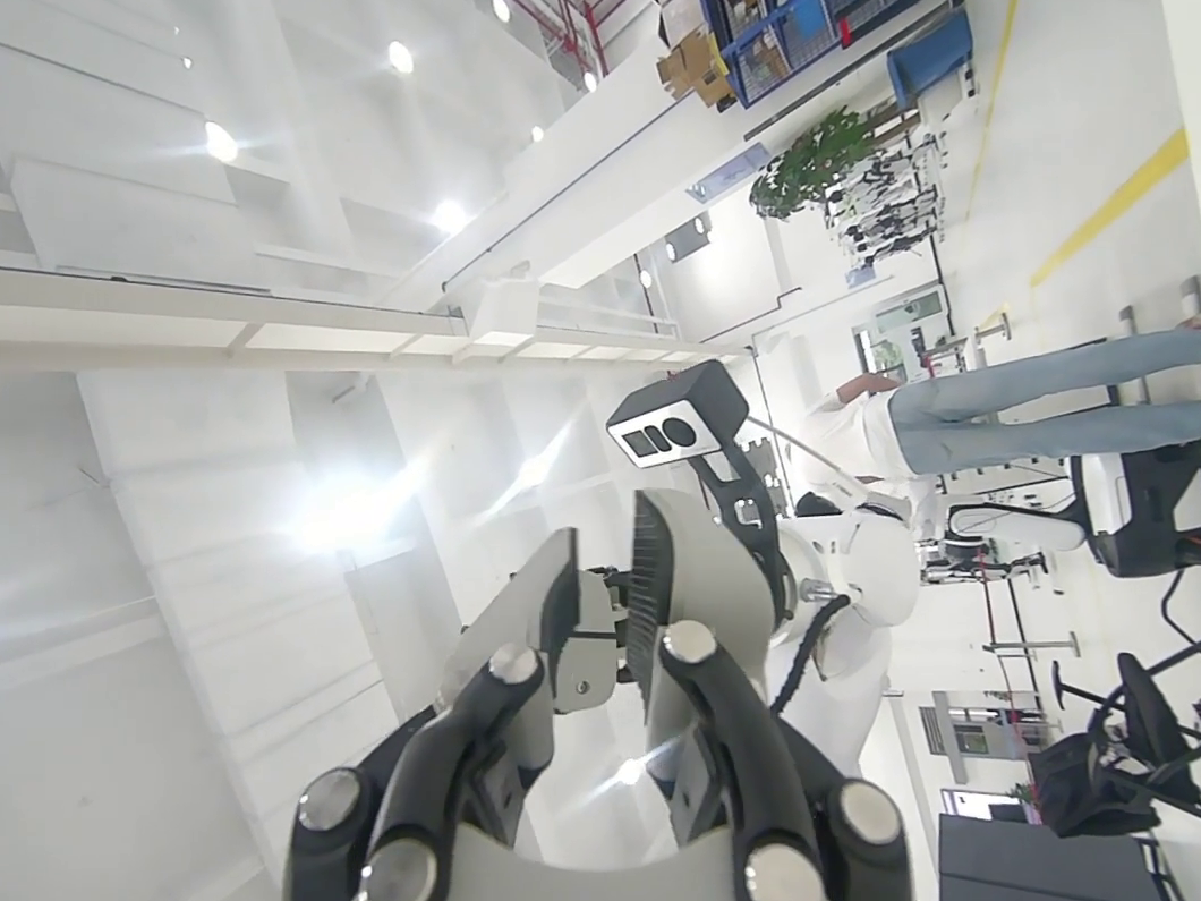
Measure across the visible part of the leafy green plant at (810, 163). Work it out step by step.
True size ≈ 53.7 cm
Opposite edges: (792, 143), (830, 186)
Size in the image = √((830 − 792)² + (186 − 143)²) = 57 px
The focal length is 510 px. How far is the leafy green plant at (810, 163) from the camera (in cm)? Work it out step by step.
Distance = focal length × true size ÷ size in the image = 510 × 53.7 ÷ 57 = 480.5 cm
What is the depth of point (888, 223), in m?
5.593
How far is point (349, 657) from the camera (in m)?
5.003
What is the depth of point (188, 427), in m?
4.177
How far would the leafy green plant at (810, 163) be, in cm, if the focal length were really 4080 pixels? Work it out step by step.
Distance = focal length × true size ÷ size in the image = 4080 × 53.7 ÷ 57 = 3843.8 cm
